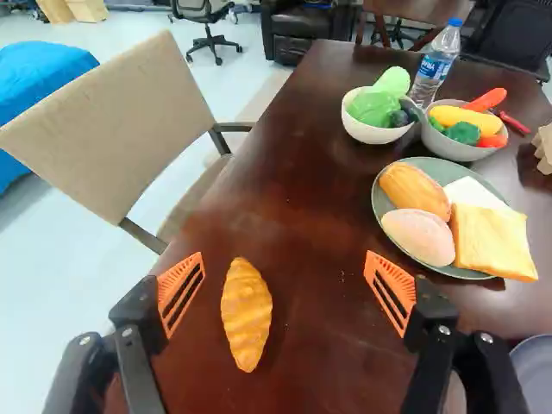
How wide is the golden-brown croissant, for grasping purposes?
(1) 12 cm
(2) 7 cm
(3) 4 cm
2
Which is nearer to the camera, would you say: the golden-brown croissant or the green plate?
(1) the green plate
(2) the golden-brown croissant
2
